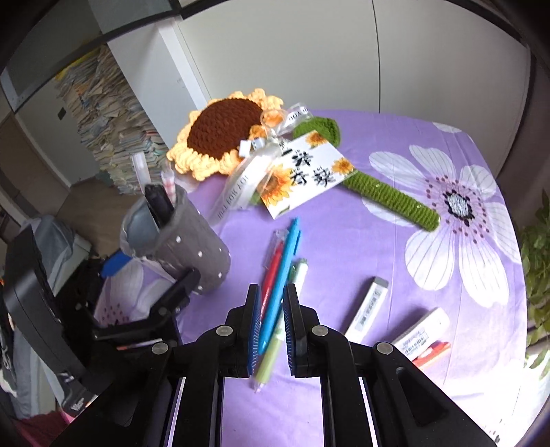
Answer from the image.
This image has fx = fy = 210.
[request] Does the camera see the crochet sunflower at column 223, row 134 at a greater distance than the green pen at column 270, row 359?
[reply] Yep.
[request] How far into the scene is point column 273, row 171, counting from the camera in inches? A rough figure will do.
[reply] 10 inches.
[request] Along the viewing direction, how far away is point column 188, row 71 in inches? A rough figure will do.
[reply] 18 inches.
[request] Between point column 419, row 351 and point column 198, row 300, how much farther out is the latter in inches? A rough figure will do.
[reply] 4 inches.
